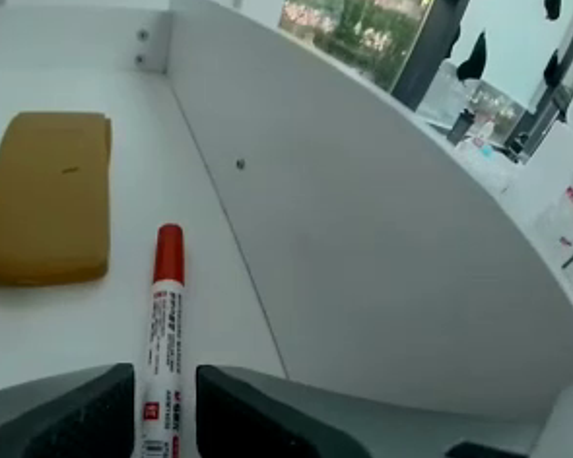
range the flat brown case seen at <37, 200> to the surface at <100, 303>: 7 centimeters
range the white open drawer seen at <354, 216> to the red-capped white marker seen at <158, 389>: 10 centimeters
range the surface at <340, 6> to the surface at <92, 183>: 117 centimeters
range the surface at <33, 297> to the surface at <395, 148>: 15 centimeters
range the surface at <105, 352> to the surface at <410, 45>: 156 centimeters
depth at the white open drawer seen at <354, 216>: 11 centimeters
